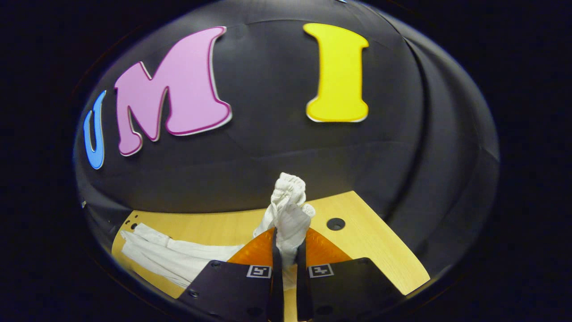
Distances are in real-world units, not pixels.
Kindly provide the distance between point <248, 165> and point <346, 209>. Roughly is fine.
It comes to 34cm.
How far would I have to move to get from point <334, 230> to point <182, 175> in a straight line? Roughly is fine.
About 46cm.
i need the depth for point <395, 150>
Roughly is fine.
39cm from the camera.
